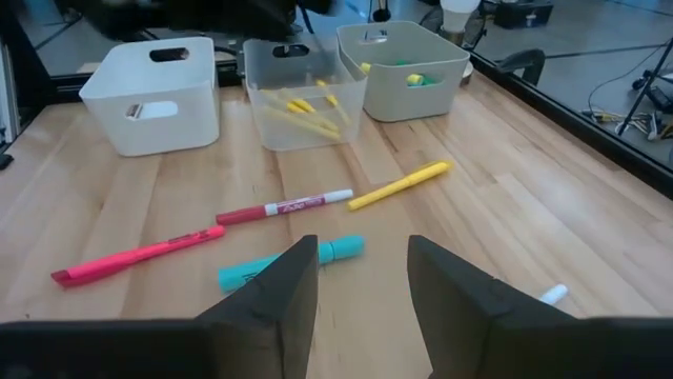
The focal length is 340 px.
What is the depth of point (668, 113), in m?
2.124
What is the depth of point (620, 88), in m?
2.455
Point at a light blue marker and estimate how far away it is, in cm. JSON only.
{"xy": [344, 247], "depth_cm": 28.5}
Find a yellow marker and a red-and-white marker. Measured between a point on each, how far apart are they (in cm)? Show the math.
Yellow marker: pixel (435, 167), depth ≈ 37.3 cm
Red-and-white marker: pixel (250, 214), depth ≈ 32.5 cm
Offset in the image plane ≈ 19.6 cm
Depth offset = 37.3 − 32.5 = 4.8 cm
Distance = √(offset in the image plane² + depth offset²) = √(19.6² + 4.8²) = 20.2 cm
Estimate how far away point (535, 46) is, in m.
3.153
